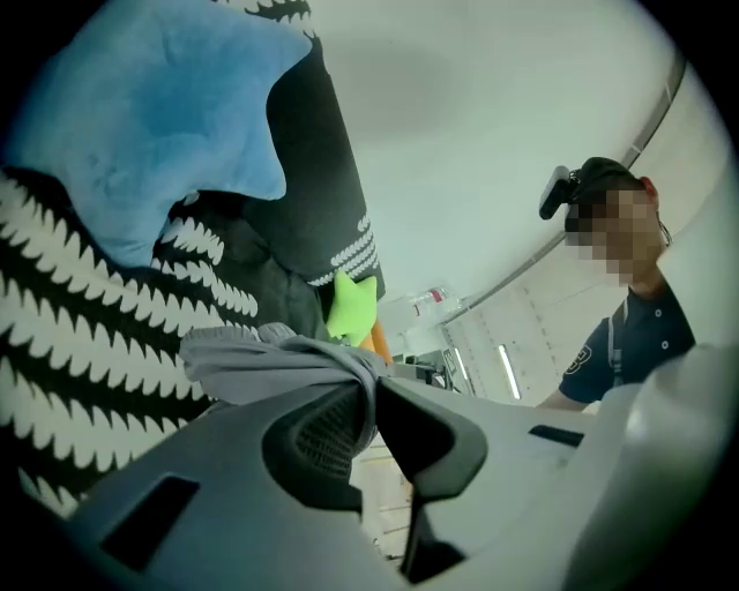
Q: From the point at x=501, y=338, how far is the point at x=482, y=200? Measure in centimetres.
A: They're about 412.8 centimetres apart.
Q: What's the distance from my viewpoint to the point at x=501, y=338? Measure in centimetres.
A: Somewhere near 346.4 centimetres.
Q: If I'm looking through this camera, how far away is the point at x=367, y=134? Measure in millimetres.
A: The camera is 314 millimetres from the point at x=367, y=134.
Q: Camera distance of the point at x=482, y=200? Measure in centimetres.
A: That's 64.5 centimetres.
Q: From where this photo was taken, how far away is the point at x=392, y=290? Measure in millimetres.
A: It's 1322 millimetres away.
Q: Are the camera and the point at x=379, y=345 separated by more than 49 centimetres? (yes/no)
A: Yes.
